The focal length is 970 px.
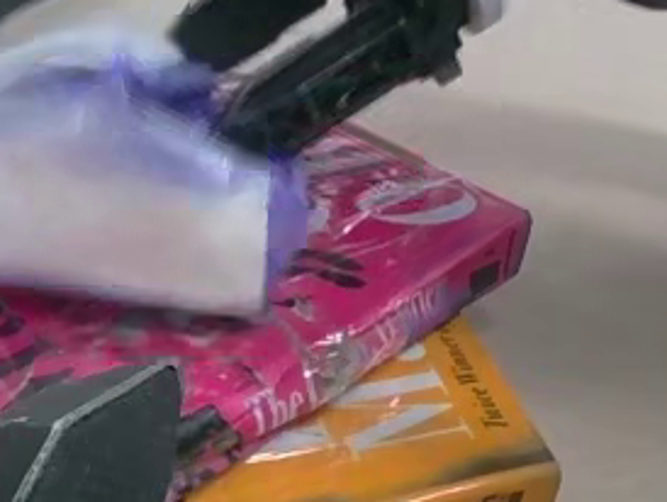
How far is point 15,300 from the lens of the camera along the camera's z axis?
284mm

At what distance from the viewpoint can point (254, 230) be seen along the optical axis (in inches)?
10.38

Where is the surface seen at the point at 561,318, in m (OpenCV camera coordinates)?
(0.084, 0.025, 0.346)

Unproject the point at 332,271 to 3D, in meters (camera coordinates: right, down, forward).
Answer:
(0.000, 0.007, 0.296)

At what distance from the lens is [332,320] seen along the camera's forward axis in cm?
27.6

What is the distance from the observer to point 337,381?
274 mm

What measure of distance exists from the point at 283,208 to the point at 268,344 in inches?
1.51

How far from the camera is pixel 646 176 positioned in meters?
0.436

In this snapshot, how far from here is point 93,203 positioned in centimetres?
26.4

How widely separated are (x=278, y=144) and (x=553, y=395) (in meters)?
0.121

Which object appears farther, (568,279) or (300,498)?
(568,279)

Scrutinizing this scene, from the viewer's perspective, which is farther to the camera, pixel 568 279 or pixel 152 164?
pixel 568 279

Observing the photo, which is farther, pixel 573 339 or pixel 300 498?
pixel 573 339

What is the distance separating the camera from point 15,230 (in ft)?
0.876

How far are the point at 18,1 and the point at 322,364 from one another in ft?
1.418

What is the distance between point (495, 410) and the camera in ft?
0.903

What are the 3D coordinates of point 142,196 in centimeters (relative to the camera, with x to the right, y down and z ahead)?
(-5.0, -1.4, 26.3)

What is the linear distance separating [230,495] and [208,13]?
176mm

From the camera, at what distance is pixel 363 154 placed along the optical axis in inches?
14.08

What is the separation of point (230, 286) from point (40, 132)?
0.211 ft

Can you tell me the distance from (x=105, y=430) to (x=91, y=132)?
0.193 metres
